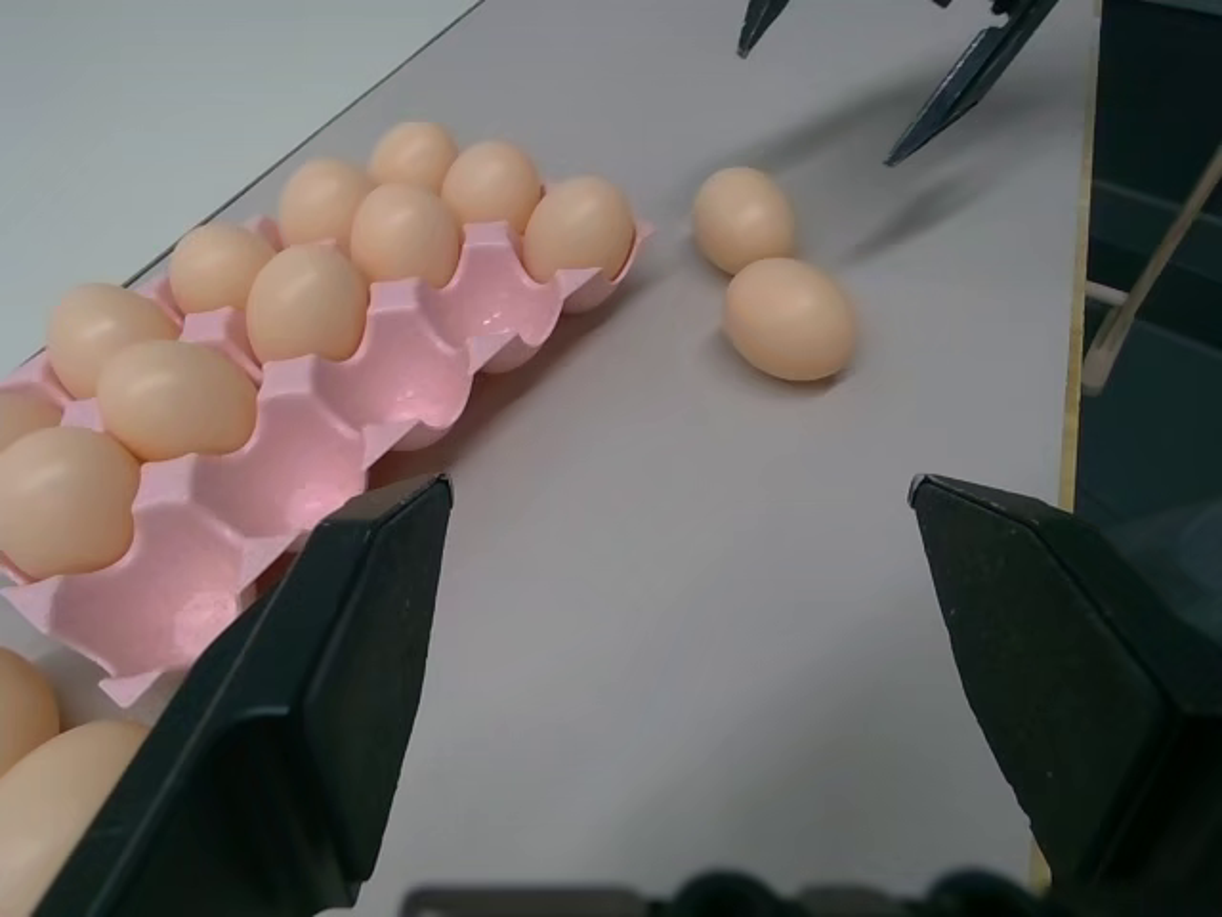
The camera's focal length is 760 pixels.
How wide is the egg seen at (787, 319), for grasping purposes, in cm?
4.2
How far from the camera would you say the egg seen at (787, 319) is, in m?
0.238
